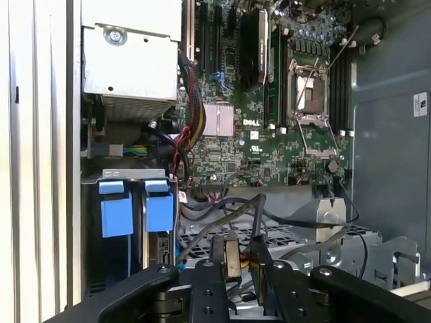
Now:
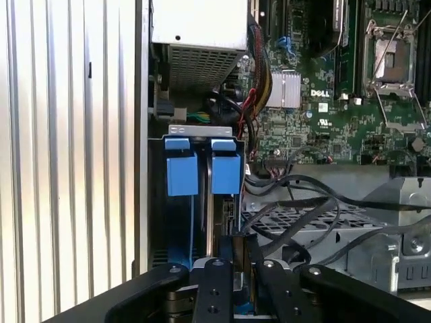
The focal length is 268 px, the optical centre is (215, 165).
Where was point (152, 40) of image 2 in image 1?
[84, 91]
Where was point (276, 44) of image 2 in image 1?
[211, 78]
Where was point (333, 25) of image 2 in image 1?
[258, 68]
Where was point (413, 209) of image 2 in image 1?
[327, 226]
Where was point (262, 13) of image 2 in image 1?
[197, 49]
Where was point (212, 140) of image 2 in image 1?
[146, 182]
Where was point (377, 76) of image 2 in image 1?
[299, 108]
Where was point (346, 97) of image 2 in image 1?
[273, 127]
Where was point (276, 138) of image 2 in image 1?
[212, 164]
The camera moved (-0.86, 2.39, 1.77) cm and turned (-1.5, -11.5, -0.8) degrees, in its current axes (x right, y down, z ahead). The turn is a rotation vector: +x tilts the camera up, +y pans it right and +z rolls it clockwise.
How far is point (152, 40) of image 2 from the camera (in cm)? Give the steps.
Match in image 1: (84, 91)
Lens distortion: small
Without the rotation = (84, 91) rotated by (1.5, 11.5, 0.8) degrees = (146, 88)
Parallax in y = 88 - 40 = 48 px
Pixels from centre = 88 - 165 = -77 px
Depth = (focal length * move down - pixels from centre * move ahead) / parallax = (268 * 2.39 - (-77) * 1.77) / 48 = (640.52 - (-136.29)) / 48 = 776.81 / 48 = 16.2 cm
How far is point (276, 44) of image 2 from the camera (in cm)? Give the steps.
Match in image 1: (211, 78)
Lens distortion: small
Without the rotation = (211, 78) rotated by (1.5, 11.5, 0.8) degrees = (267, 69)
Parallax in y = 69 - 44 = 25 px
Pixels from centre = 69 - 165 = -96 px
Depth = (focal length * move down - pixels from centre * move ahead) / parallax = (268 * 2.39 - (-96) * 1.77) / 25 = (640.52 - (-169.92)) / 25 = 810.44 / 25 = 32.4 cm
